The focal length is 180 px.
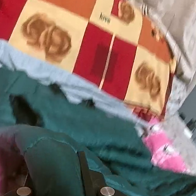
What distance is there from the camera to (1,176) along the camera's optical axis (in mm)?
240

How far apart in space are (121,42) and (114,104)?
0.279 m

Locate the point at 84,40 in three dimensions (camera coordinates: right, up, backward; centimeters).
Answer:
(-4.9, 22.8, -71.1)

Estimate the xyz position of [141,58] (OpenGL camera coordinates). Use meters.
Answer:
(0.211, 0.188, -0.849)

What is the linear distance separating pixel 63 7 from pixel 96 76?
0.308 metres

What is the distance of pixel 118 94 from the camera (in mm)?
807

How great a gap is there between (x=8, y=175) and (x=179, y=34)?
1.190 meters

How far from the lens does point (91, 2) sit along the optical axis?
708mm

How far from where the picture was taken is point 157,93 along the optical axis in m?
0.892

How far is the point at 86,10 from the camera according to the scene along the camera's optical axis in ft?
2.299

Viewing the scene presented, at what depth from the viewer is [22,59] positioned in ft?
1.805

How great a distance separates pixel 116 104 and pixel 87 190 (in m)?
0.697

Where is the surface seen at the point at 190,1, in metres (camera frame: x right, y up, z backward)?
(0.651, 0.641, -1.004)

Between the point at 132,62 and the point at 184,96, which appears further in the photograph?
the point at 184,96

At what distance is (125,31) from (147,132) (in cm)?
46.0

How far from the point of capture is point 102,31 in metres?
0.747

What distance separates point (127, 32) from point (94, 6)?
0.189 m

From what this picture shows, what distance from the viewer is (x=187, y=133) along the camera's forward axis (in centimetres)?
103.9

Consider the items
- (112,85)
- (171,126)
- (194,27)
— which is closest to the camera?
(112,85)

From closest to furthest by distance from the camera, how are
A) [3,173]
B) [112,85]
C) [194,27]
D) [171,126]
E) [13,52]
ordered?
[3,173] < [13,52] < [112,85] < [171,126] < [194,27]

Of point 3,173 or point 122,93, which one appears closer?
point 3,173

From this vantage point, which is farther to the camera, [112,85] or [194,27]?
[194,27]

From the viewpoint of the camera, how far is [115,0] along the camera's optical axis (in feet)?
2.509
